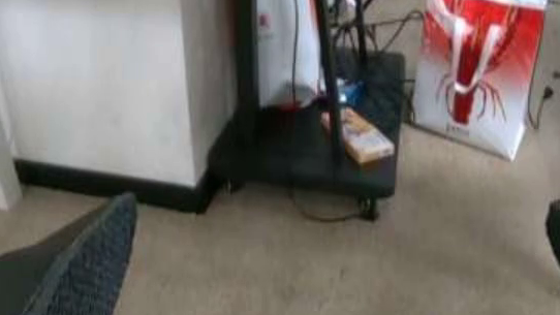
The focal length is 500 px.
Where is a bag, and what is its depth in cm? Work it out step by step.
Position in the image: (483, 30)
Opposite edges: (420, 55), (532, 75)
Apparent size = √((532 - 420)² + (75 - 55)²) = 114 px
Physical size ≈ 27.7 cm
Distance from the camera = focal length × physical size / apparent size = 500 × 27.7 / 114 = 121.5 cm
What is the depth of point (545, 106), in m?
1.52
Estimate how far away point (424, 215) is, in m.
1.10
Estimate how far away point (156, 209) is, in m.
1.11
